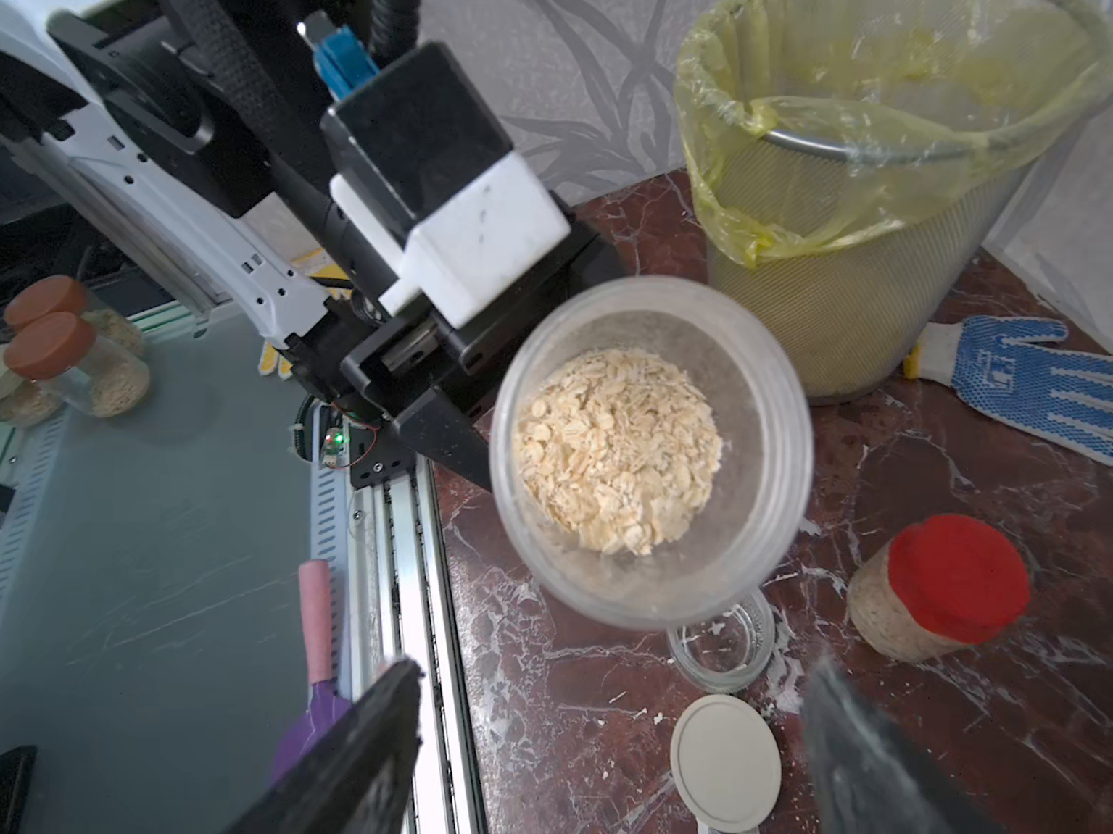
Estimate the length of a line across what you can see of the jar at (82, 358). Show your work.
Physical span ≈ 8.7 cm
Opposite edges: (61, 396), (98, 332)
Span in the image = √((98 - 61)² + (396 - 332)²) = 74 px
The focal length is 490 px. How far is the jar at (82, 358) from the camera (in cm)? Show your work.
Depth = focal length · physical span / span in the image = 490 · 8.7 / 74 = 57.6 cm
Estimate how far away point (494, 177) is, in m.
0.10
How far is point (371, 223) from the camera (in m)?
0.13
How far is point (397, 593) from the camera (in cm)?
48.2
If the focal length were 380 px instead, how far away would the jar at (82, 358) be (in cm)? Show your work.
Depth = focal length · physical span / span in the image = 380 · 8.7 / 74 = 44.7 cm
